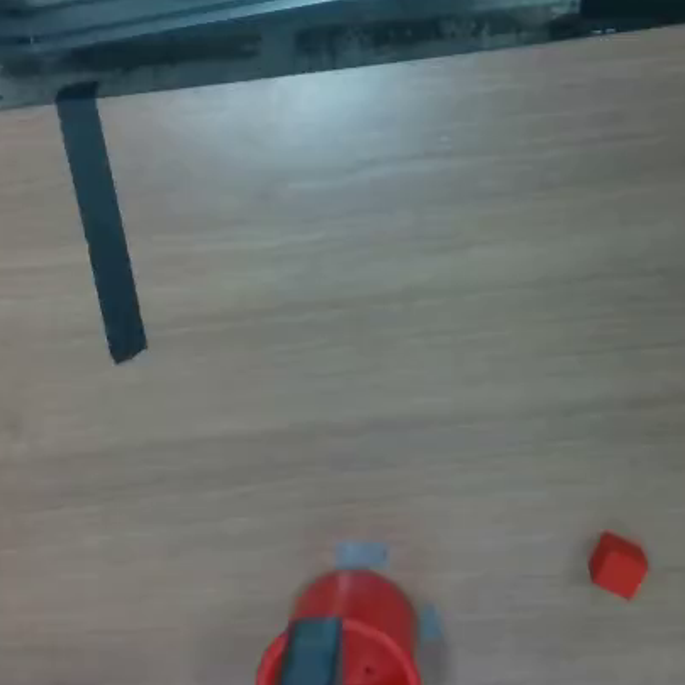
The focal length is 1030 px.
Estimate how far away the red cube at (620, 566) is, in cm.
58.1
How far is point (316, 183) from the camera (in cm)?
60.1
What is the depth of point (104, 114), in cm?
59.8
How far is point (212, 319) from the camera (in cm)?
62.4
